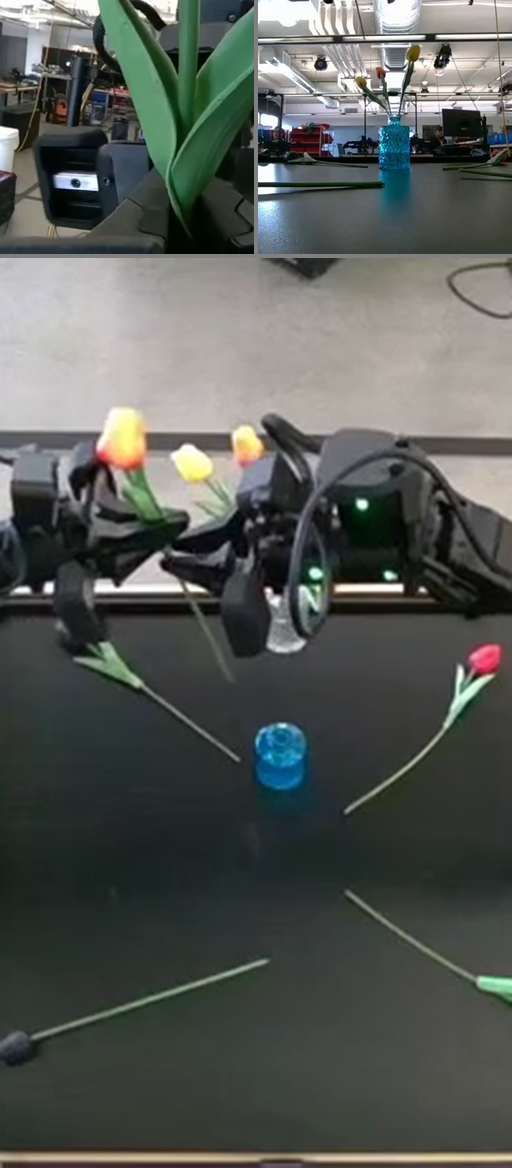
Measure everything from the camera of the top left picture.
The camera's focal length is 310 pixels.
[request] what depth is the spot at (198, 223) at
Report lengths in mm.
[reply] 78 mm.
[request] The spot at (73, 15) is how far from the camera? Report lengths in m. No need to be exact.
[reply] 5.06 m.
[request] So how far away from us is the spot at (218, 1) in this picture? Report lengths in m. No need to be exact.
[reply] 0.20 m.
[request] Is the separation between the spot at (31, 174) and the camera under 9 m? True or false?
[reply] True.
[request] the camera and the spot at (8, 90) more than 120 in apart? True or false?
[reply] True.
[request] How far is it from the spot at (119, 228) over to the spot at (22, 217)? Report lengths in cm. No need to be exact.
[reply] 285 cm.
